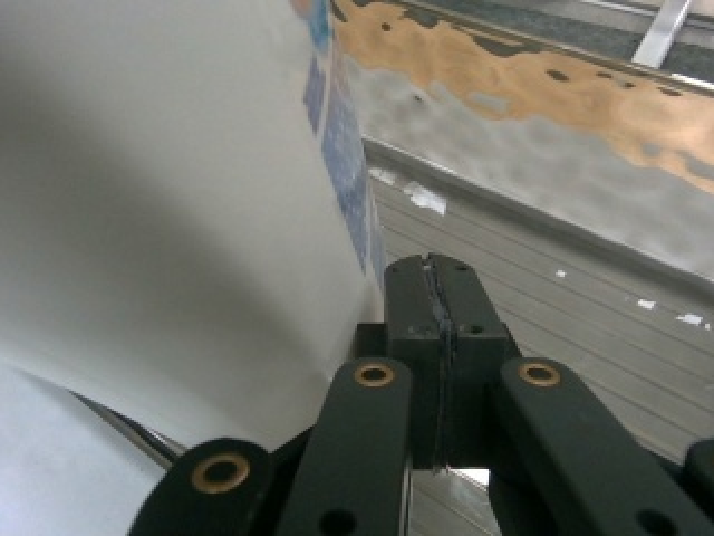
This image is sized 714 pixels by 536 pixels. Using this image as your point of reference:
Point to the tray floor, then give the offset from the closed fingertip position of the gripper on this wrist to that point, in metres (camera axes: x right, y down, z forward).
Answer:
(601, 324), offset (0.074, 0.014, 0.060)

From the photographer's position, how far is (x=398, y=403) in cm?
6.5

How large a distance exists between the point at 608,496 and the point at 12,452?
0.20m

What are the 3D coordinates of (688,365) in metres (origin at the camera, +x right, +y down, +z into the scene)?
(0.114, 0.033, 0.160)

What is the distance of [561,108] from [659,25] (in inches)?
52.80

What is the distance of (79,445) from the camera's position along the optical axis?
0.578ft

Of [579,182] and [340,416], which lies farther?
[579,182]

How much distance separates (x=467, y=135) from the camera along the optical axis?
0.640 ft

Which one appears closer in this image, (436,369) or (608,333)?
(436,369)

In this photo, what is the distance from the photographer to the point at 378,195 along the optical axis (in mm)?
217

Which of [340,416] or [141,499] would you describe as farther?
[141,499]

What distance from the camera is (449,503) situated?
14.9cm

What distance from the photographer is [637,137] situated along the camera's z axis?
15.1 cm

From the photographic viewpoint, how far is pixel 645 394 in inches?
6.21

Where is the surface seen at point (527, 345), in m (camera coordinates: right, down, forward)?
(0.062, 0.028, 0.172)

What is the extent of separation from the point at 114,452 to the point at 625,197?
203 millimetres

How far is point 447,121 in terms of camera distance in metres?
0.20

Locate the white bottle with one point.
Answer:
(134, 202)

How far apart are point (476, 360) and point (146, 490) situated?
0.14m
